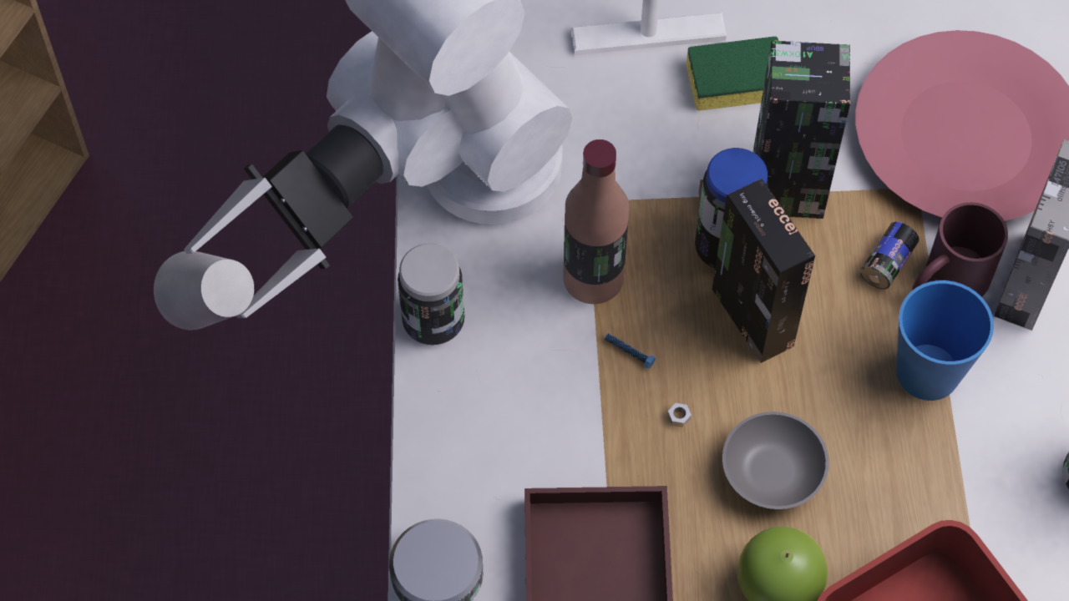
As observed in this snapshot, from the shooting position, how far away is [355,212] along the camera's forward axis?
3.12 metres

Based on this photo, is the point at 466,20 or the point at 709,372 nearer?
the point at 466,20

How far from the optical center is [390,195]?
313.3 centimetres

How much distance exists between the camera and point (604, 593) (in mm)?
1973

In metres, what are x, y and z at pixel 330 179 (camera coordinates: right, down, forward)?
(-0.189, -0.113, 1.998)

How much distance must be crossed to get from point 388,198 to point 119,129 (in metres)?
0.42

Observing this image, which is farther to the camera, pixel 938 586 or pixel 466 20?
pixel 938 586

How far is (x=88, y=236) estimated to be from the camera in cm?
310.0

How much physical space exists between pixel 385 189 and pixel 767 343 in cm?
118.9

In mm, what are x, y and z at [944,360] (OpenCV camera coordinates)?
(397, 58, 2084)

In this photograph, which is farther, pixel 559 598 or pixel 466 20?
pixel 559 598

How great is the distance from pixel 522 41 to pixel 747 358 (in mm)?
433

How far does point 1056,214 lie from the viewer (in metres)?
1.96

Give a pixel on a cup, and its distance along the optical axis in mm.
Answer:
(940, 335), 2076 mm

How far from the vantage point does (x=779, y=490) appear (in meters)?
2.02

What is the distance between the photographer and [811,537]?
6.383 feet

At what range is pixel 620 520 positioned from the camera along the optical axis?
6.582 feet

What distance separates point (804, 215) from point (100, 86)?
142.5 cm
